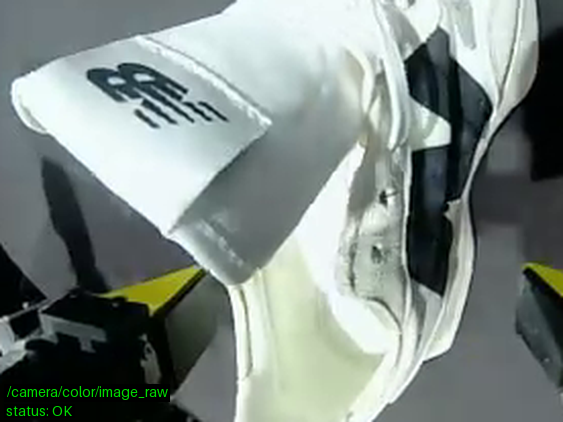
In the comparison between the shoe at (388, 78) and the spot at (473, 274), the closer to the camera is the shoe at (388, 78).
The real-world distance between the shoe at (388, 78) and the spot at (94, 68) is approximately 7.6 cm.
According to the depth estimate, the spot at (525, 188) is 17.9 cm from the camera.
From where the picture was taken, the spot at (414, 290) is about 13.6 cm away.
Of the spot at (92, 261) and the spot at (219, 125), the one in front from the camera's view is the spot at (219, 125).
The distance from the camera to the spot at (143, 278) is 40.8 cm.
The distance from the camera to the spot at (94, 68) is 6.8 cm.
